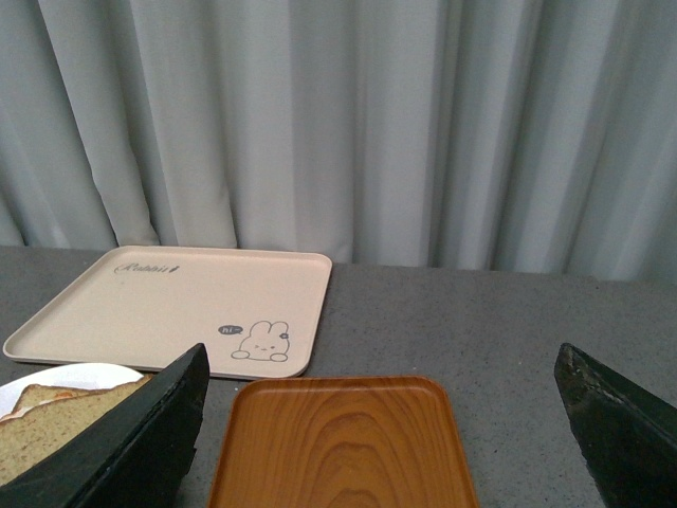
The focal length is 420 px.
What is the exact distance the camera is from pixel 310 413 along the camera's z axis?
1.430 feet

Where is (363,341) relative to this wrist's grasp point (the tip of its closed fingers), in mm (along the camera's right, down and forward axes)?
(23, 82, 433)

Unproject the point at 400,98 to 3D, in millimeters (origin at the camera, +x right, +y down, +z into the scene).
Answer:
(82, -215, 565)

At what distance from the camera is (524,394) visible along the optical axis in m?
0.46

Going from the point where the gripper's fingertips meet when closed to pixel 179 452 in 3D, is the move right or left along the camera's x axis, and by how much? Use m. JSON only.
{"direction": "left", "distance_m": 0.040}

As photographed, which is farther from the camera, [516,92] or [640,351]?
[516,92]

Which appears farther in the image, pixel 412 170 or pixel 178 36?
pixel 412 170

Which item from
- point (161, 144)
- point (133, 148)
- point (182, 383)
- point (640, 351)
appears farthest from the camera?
point (133, 148)

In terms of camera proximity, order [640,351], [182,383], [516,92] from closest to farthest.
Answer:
[182,383]
[640,351]
[516,92]

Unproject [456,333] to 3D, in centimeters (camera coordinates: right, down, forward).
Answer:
(15.1, 9.7, 54.3)

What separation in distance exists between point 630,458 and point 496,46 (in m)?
0.57

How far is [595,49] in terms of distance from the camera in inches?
20.17

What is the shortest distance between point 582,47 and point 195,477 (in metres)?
0.65

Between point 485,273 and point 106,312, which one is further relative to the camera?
point 485,273

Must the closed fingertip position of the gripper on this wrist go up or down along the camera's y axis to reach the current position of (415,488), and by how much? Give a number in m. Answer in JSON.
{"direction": "down", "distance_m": 0.177}

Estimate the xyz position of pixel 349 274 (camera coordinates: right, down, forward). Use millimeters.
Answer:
(17, 25, 673)

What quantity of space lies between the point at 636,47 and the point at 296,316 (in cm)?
56.1

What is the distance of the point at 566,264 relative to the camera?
2.280 feet

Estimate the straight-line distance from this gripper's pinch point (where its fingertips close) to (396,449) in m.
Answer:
0.34

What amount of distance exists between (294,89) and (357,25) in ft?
0.37

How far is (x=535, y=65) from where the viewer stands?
0.56m

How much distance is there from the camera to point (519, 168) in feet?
2.09

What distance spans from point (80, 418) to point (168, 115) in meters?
0.40

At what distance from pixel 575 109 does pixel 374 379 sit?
43.7 cm

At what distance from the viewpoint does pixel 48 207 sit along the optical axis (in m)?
0.72

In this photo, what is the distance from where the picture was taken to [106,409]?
36.8cm

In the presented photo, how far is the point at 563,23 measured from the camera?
1.727 ft
